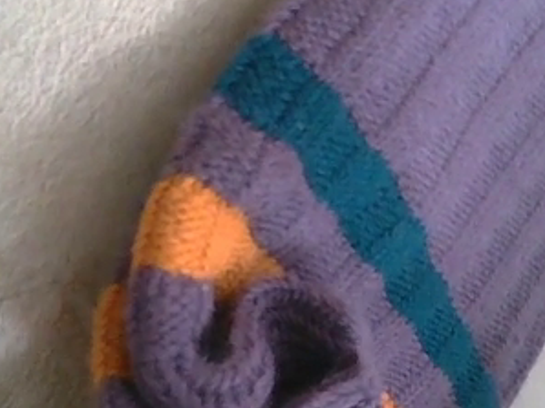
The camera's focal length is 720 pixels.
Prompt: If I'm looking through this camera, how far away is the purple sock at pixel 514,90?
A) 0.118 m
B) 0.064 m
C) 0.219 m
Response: A

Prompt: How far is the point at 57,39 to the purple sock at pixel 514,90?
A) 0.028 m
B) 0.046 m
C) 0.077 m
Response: C

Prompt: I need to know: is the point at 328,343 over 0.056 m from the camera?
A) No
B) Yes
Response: B

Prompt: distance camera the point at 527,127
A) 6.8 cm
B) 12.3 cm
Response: B

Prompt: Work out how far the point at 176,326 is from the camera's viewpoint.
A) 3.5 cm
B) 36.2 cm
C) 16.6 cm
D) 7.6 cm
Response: D

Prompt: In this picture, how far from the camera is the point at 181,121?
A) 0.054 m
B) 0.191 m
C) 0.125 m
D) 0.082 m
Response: D

